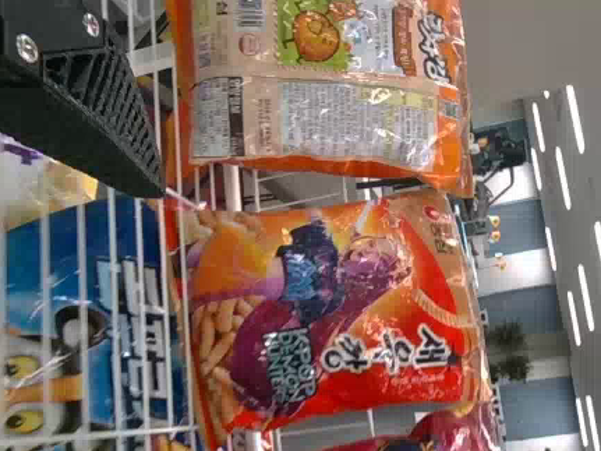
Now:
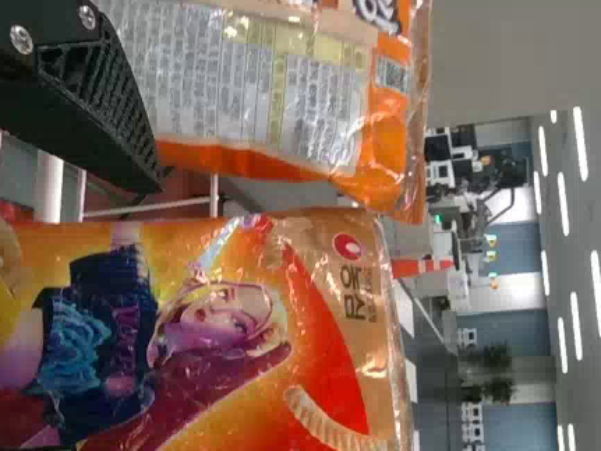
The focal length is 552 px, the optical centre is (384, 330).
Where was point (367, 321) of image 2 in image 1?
[448, 254]
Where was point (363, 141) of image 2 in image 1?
[436, 150]
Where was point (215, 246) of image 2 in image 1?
[362, 217]
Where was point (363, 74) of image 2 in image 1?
[433, 111]
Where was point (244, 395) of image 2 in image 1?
[391, 295]
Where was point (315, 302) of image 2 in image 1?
[419, 244]
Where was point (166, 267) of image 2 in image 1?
[339, 230]
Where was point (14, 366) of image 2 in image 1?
[271, 287]
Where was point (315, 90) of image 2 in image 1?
[409, 123]
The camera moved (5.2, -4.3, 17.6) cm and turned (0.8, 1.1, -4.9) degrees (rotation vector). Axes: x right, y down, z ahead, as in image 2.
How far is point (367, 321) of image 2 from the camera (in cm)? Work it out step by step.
Same point in image 1: (448, 254)
Lens distortion: small
Corrected for the turn = (448, 254) rotated by (-0.8, -1.1, 4.9) degrees = (443, 267)
Shift in x = 443 - 367 = 76 px
Pixels from centre = 443 - 384 = 59 px
Depth = (focal length × move right - pixels from centre × move ahead) / shift = (552 × 5.2 - 59 × 17.6) / 76 = (2870.4 - 1038.4) / 76 = 1832 / 76 = 24.1 cm
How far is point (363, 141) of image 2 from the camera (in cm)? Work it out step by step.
Same point in image 1: (436, 150)
Lens distortion: small
Corrected for the turn = (436, 150) rotated by (-0.8, -1.1, 4.9) degrees = (440, 163)
Shift in x = 440 - 363 = 77 px
Pixels from centre = 440 - 384 = 56 px
Depth = (focal length × move right - pixels from centre × move ahead) / shift = (552 × 5.2 - 56 × 17.6) / 77 = (2870.4 - 985.6) / 77 = 1884.8 / 77 = 24.5 cm
